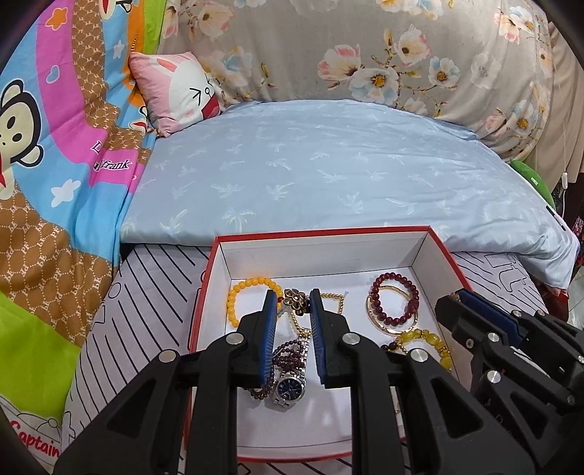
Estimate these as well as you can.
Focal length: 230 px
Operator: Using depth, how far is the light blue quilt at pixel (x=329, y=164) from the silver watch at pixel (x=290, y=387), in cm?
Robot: 36cm
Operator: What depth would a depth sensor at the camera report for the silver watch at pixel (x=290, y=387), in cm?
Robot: 15cm
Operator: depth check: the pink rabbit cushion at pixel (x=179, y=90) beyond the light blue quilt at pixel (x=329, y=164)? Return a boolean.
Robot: True
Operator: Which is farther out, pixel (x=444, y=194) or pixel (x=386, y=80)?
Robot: Pixel (x=386, y=80)
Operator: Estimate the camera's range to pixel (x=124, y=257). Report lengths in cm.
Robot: 28cm
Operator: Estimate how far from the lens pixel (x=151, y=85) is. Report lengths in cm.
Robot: 49cm
